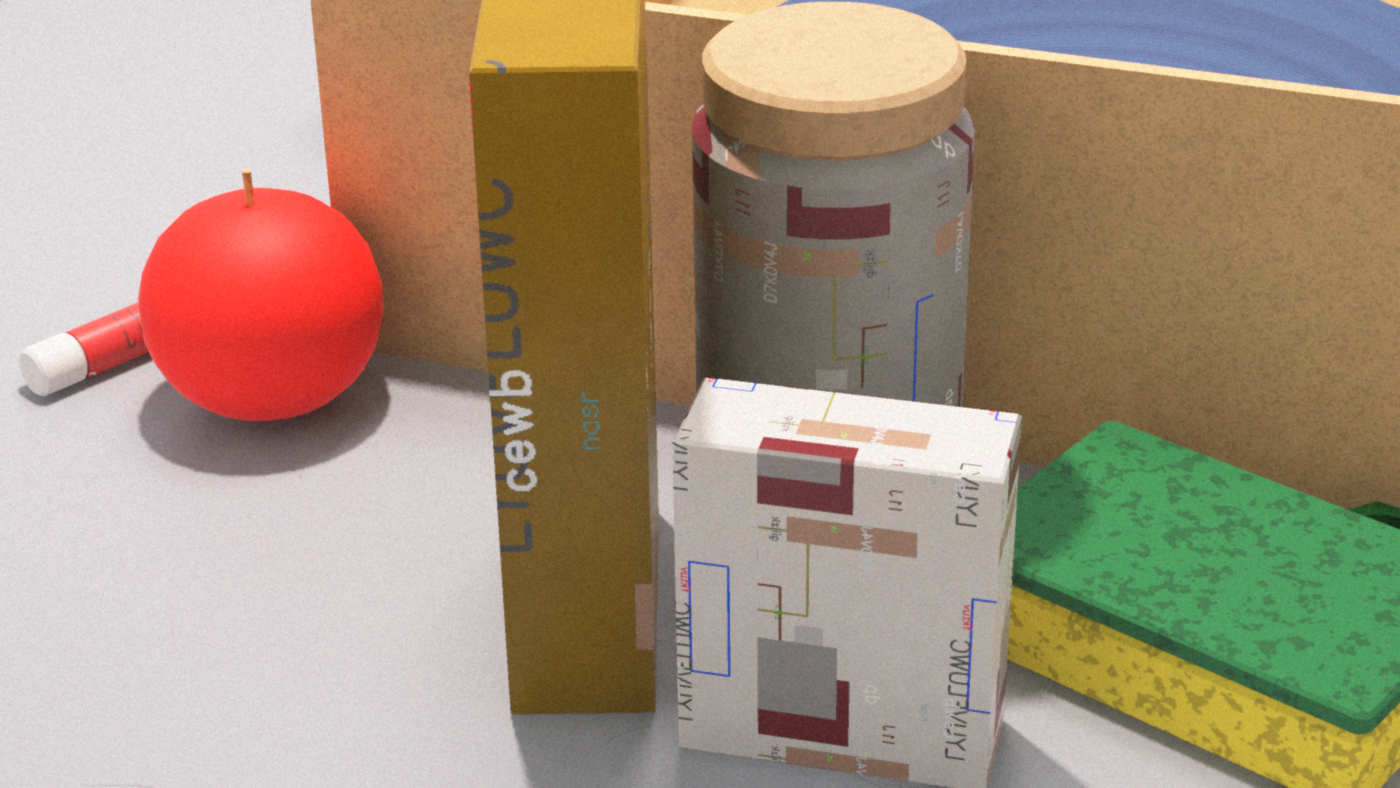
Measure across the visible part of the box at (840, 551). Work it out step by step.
Physical span ≈ 9.0 cm
Edges: (816, 767), (859, 396)
Apparent span = √((859 − 816)² + (767 − 396)²) = 373 px
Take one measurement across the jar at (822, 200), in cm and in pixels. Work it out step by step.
Physical span ≈ 6.7 cm
Edges: (693, 195), (970, 207)
Apparent span = √((970 − 693)² + (207 − 195)²) = 277 px
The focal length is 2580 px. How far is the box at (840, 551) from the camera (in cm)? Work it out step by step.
Depth = focal length × physical span ÷ apparent span = 2580 × 9.0 ÷ 373 = 62.3 cm
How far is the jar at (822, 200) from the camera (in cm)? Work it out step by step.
Depth = focal length × physical span ÷ apparent span = 2580 × 6.7 ÷ 277 = 62.4 cm
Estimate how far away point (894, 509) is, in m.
0.556
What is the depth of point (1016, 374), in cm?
69.5
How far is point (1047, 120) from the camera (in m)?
0.655
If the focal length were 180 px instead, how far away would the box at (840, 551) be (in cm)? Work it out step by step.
Depth = focal length × physical span ÷ apparent span = 180 × 9.0 ÷ 373 = 4.3 cm
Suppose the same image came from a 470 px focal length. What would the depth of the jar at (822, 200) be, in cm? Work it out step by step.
Depth = focal length × physical span ÷ apparent span = 470 × 6.7 ÷ 277 = 11.4 cm
